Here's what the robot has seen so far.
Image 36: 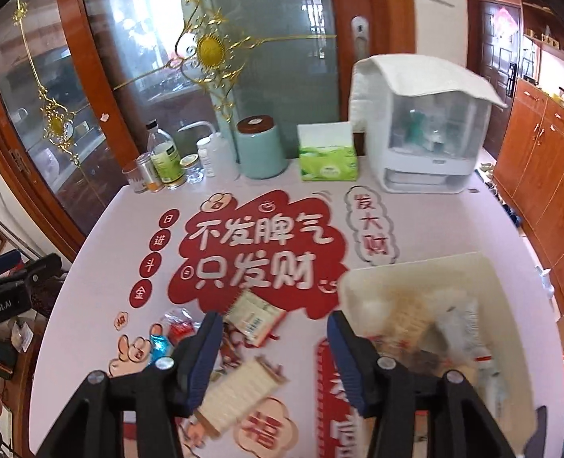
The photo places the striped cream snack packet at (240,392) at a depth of 264mm.
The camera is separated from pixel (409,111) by 371mm.
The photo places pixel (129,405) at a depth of 55mm.
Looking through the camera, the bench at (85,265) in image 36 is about 473mm away.
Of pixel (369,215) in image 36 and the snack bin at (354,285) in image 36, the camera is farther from pixel (369,215) in image 36.
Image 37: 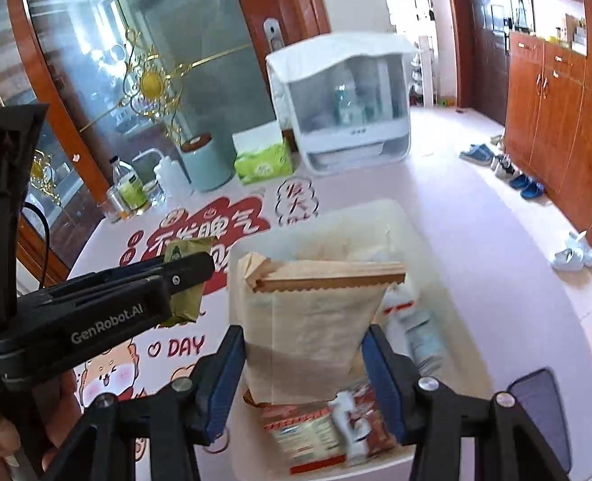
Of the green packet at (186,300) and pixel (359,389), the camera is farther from pixel (359,389).
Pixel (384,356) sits 91mm from the camera.
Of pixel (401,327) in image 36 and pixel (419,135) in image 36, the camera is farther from pixel (419,135) in image 36.
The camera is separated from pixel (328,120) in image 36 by 599mm.
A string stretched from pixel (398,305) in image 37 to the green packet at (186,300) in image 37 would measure 233mm.
